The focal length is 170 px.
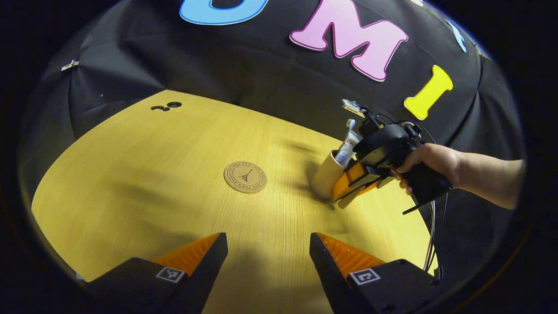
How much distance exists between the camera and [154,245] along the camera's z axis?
0.15m

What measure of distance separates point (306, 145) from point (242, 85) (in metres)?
0.31

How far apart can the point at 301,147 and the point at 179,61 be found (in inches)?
21.06

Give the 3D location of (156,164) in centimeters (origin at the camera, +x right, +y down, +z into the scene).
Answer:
(-23.7, 1.5, 26.3)

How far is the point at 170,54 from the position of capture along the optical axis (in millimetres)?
378

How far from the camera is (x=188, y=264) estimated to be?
7.8 centimetres

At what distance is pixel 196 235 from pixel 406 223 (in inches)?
21.84

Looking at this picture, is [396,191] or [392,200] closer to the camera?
[392,200]

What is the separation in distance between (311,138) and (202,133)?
0.37 m

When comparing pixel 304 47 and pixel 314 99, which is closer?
pixel 304 47

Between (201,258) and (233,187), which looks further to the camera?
(233,187)

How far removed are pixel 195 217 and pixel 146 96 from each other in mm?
584

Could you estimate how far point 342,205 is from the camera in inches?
12.61

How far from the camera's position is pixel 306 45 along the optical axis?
38.8 centimetres

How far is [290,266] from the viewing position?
0.20 metres

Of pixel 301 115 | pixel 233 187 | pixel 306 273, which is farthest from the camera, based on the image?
pixel 301 115

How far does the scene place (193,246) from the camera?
0.337ft

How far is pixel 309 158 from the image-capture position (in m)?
0.48

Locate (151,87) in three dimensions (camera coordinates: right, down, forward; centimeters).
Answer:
(-47.5, -30.6, 45.2)

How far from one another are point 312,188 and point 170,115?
44.7 centimetres

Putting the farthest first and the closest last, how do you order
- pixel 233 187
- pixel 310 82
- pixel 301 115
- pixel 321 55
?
pixel 301 115, pixel 310 82, pixel 321 55, pixel 233 187

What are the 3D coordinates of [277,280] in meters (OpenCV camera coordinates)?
(0.000, 0.195, 0.177)

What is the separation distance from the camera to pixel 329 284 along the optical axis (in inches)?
3.04
